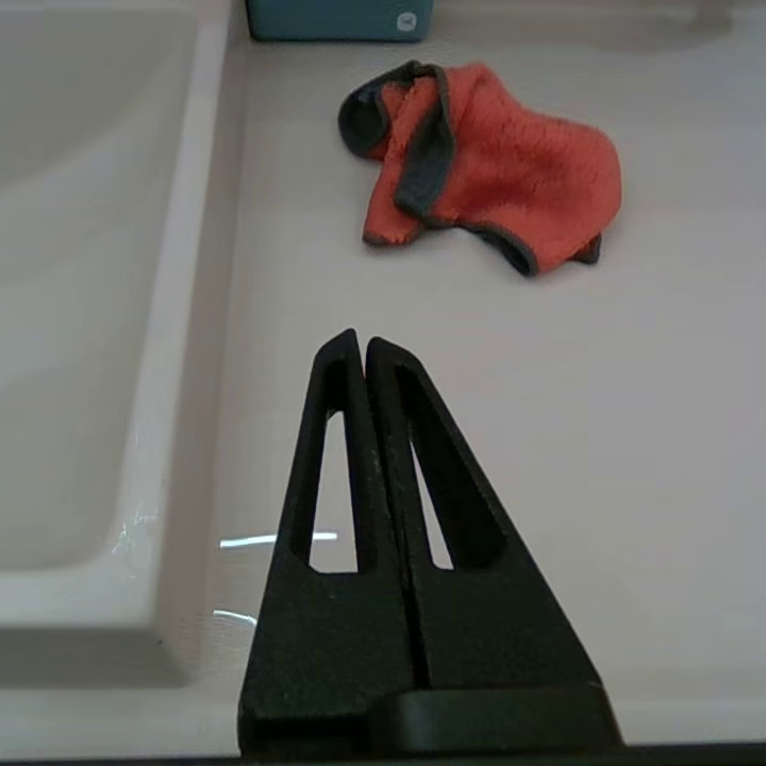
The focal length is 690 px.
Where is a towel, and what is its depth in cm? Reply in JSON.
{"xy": [486, 169], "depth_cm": 31.9}
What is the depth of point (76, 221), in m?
0.397
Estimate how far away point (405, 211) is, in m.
0.331
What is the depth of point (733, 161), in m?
0.376
